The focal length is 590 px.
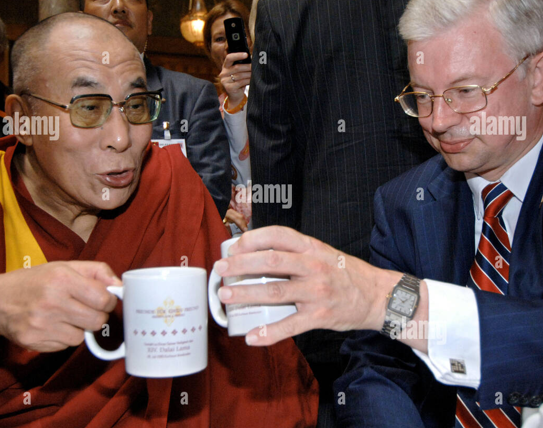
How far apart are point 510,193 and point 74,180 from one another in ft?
3.19

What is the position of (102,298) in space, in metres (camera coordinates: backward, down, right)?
(-0.88, 0.13, -0.26)

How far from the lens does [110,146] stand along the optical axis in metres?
1.31

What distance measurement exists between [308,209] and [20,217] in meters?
0.95

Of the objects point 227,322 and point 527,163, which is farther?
point 527,163

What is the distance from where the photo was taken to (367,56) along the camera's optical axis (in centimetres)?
186

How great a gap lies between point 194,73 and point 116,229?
25.7 feet

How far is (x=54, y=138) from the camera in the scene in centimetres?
135

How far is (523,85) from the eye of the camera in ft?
4.10

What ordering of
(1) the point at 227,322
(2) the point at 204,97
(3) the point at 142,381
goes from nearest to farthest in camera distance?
(1) the point at 227,322
(3) the point at 142,381
(2) the point at 204,97

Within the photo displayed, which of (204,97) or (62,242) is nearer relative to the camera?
(62,242)

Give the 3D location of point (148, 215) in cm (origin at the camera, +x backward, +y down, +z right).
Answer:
(-140, 0, -30)

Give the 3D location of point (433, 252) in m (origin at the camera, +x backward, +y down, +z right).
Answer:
(-1.29, 0.08, 0.36)

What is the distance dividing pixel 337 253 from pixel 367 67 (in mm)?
1095

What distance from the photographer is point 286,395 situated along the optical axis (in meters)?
1.27

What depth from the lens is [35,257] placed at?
4.31 ft

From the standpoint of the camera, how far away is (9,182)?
1380mm

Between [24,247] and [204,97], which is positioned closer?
[24,247]

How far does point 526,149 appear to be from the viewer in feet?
4.22

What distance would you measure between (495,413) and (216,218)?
75cm

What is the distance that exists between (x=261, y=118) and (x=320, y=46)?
0.31 meters

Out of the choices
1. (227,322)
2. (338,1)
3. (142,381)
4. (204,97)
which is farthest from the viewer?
(204,97)

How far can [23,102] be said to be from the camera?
1396mm
